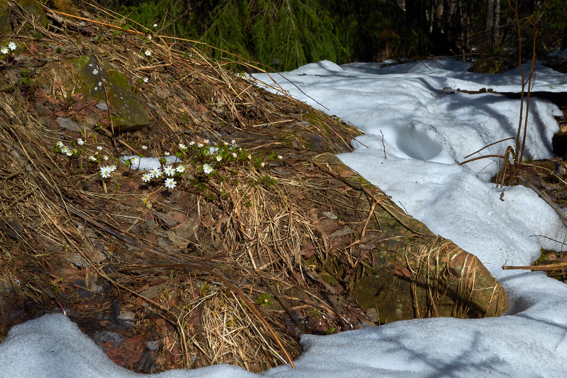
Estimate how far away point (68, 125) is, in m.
2.373
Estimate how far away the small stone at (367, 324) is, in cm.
207.2
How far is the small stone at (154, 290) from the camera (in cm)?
178.6
